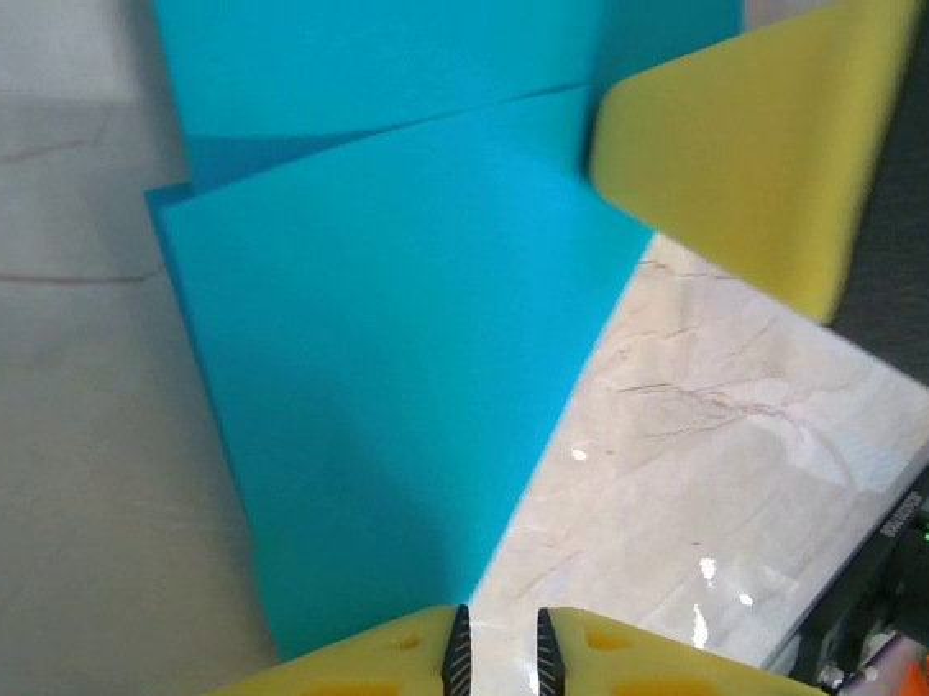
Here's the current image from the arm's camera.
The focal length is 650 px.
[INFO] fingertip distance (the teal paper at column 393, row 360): 4.4 centimetres
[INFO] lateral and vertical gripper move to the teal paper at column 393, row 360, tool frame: left: 1.4 centimetres and up: 4.1 centimetres
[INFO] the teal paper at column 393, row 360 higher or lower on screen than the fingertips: higher
